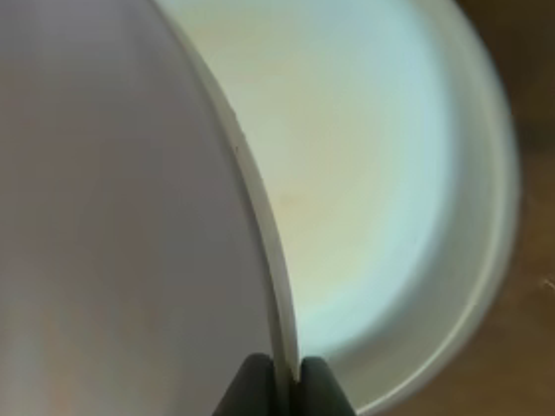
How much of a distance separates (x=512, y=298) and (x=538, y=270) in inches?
0.52

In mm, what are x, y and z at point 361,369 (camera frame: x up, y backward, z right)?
(-58, -237, 30)

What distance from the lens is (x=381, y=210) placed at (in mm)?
216

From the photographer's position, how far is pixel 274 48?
205 millimetres

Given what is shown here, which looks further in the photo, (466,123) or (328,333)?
(328,333)

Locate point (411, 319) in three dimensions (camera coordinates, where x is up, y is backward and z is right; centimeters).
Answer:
(-3.8, -22.7, 4.6)

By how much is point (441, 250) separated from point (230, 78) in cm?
9.1

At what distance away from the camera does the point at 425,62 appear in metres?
0.198

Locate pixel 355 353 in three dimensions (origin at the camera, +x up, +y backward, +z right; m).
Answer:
(-0.052, -0.236, 0.028)

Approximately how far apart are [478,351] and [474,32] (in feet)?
0.362

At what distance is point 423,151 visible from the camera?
20.7 centimetres

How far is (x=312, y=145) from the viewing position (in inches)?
8.39

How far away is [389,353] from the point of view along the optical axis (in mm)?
232

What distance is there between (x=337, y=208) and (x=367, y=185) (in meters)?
0.013

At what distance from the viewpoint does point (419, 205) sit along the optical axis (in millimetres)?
213

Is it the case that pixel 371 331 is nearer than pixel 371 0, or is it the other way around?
pixel 371 0

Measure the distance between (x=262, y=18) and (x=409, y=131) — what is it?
0.196 ft

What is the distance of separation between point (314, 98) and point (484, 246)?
0.246ft

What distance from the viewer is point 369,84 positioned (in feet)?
0.666

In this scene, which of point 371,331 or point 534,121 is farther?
point 371,331

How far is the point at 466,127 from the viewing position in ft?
0.665
